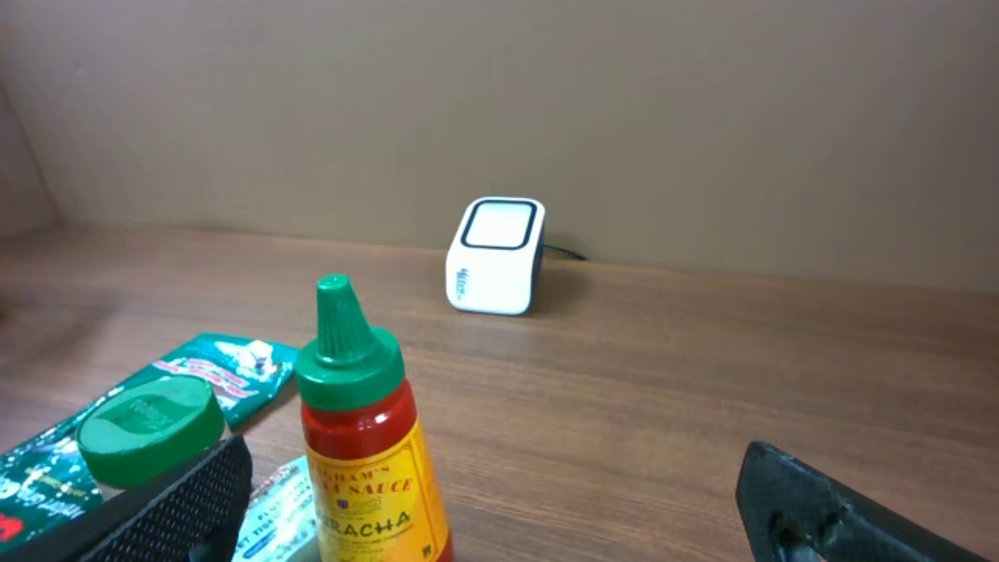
Please state how far the package @ 278,522 has to travel left/right, up/down and forward/back, in directions relative to the camera, to get to the bottle @ 380,501.
A: right: 68 millimetres, then down: 39 millimetres, then back: 64 millimetres
B: left: 68 millimetres, then up: 39 millimetres, then back: 64 millimetres
C: right: 68 millimetres, then up: 39 millimetres, then back: 64 millimetres
D: left: 68 millimetres, then down: 39 millimetres, then back: 64 millimetres
-> C
To line the gripper up with the green packet along the image's horizontal axis, should it move left or right?
A: left
B: right
-> A
Depth check: is the bottle closer to or farther from the camera than the green packet is? Pick closer or farther.
A: closer
B: farther
-> A
